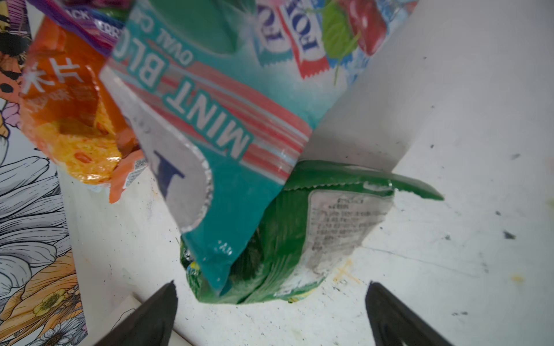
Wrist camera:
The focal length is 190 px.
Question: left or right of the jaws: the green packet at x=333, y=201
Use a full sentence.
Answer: Compared with the jaws, the green packet at x=333, y=201 is off to the right.

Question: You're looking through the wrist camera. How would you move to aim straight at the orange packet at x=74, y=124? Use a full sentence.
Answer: To face the orange packet at x=74, y=124 head-on, the hand should translate 122 millimeters to the left and 64 millimeters up.

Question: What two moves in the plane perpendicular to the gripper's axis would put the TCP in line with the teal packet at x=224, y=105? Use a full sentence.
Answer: The alignment correction needed for the teal packet at x=224, y=105 in the gripper's own frame is 15 millimeters to the left and 80 millimeters up.

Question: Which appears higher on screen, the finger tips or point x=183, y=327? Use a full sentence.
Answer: The finger tips are higher in the image.

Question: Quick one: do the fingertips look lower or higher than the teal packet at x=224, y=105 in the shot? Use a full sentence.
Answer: In the shot, the fingertips appear lower than the teal packet at x=224, y=105.

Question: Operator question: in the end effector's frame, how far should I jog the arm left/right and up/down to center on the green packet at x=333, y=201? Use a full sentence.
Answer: The alignment correction needed for the green packet at x=333, y=201 in the gripper's own frame is 30 millimeters to the right and 39 millimeters up.

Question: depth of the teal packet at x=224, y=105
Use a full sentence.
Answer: In this image, the depth of the teal packet at x=224, y=105 is roughly 65 millimeters.

